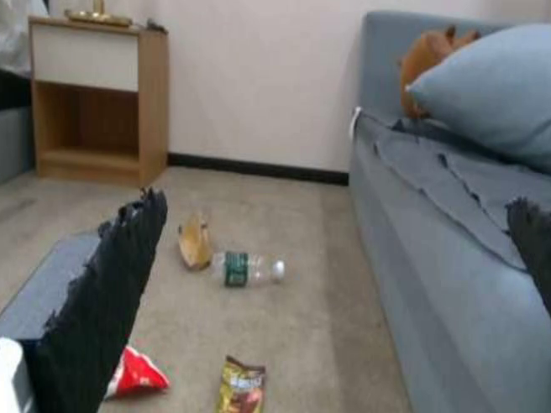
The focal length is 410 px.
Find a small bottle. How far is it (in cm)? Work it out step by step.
Pixel: (237, 270)
Edge pixels: (212, 269), (285, 269)
Size in the image = 285 - 212 = 73 px
Actual size ≈ 19.6 cm
Depth = focal length × actual size / size in the image = 410 × 19.6 / 73 = 110.1 cm
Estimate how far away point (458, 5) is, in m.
1.732
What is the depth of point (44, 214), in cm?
125.0
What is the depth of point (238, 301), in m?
0.962
